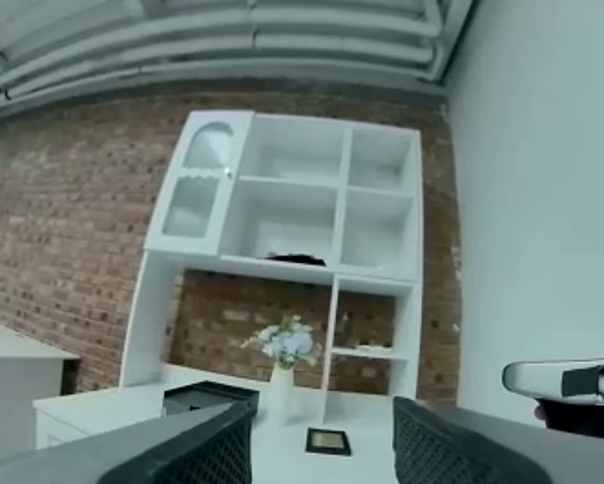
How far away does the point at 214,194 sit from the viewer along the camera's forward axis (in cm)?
98.6

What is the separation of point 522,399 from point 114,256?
5.872 feet

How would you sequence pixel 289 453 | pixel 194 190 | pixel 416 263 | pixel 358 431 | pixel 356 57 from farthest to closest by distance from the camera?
pixel 356 57 → pixel 194 190 → pixel 416 263 → pixel 358 431 → pixel 289 453

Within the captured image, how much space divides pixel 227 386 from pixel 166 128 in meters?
1.454

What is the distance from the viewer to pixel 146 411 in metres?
0.628

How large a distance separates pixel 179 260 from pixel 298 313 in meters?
0.523

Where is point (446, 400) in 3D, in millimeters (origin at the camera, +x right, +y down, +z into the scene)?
(604, 662, 959)

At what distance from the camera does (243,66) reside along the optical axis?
5.219ft

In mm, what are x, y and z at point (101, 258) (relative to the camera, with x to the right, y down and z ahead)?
(-1039, 68, 1265)

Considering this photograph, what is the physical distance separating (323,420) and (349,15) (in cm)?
172.4

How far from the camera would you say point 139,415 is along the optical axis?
590 millimetres

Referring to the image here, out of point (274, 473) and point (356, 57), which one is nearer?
point (274, 473)

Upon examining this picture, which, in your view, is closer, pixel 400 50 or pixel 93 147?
pixel 400 50

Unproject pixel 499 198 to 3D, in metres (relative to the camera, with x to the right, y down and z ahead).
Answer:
(0.756, -0.183, 0.923)

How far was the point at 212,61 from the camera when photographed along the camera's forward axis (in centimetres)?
148.5

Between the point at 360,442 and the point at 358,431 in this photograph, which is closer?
the point at 360,442

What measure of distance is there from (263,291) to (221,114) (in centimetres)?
77.6

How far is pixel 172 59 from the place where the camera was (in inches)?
60.32

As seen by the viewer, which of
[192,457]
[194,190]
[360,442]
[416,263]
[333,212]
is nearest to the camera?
[192,457]

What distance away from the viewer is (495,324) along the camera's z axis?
832 millimetres

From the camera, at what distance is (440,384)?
0.986 metres

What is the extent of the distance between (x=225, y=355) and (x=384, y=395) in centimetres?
68.0

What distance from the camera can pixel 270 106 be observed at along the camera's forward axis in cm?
152.9
